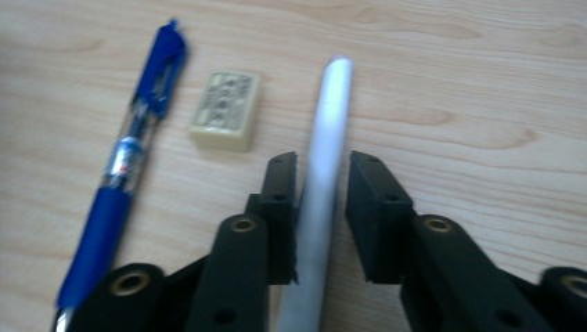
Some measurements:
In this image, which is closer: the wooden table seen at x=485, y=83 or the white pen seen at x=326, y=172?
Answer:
white pen
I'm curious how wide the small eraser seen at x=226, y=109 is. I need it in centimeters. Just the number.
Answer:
2.2
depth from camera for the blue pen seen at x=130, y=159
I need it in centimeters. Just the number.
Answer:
11.2
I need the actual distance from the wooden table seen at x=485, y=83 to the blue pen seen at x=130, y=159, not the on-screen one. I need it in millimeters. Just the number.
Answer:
156
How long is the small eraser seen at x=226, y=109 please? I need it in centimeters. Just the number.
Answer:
3.3
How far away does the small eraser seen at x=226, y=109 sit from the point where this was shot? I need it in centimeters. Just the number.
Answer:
11.8
